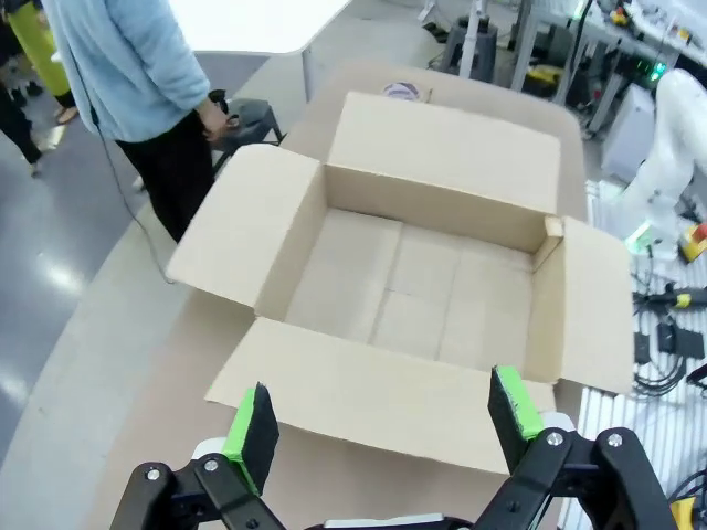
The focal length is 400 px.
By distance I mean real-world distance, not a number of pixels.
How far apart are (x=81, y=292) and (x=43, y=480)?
868mm

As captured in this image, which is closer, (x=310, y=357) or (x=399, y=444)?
(x=399, y=444)

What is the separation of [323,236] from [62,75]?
259.4 cm

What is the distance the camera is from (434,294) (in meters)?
0.57

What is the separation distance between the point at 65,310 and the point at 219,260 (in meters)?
1.55

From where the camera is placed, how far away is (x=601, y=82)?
6.611ft

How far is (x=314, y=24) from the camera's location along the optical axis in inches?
41.39

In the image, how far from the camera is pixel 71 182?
190.4cm

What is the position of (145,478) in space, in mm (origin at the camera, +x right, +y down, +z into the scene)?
(-54, 54, 85)

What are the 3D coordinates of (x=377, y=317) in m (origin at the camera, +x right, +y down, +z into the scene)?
(0.035, 0.065, 0.550)

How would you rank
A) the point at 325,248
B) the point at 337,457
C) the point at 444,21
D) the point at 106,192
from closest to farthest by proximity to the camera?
1. the point at 337,457
2. the point at 325,248
3. the point at 106,192
4. the point at 444,21

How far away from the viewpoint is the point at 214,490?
8.3 cm

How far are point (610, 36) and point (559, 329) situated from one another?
2003 millimetres

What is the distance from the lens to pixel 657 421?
0.58 meters

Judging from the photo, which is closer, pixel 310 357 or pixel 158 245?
pixel 310 357

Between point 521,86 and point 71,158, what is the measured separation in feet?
9.16

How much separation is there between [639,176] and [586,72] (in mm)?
2057

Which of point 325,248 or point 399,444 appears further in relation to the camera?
point 325,248

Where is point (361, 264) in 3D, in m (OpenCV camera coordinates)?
(0.015, -0.009, 0.594)

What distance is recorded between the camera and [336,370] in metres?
0.40

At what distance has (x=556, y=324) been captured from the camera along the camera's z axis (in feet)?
1.48

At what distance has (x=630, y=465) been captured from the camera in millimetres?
72

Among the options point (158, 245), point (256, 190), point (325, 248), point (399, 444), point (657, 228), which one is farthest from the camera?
point (158, 245)
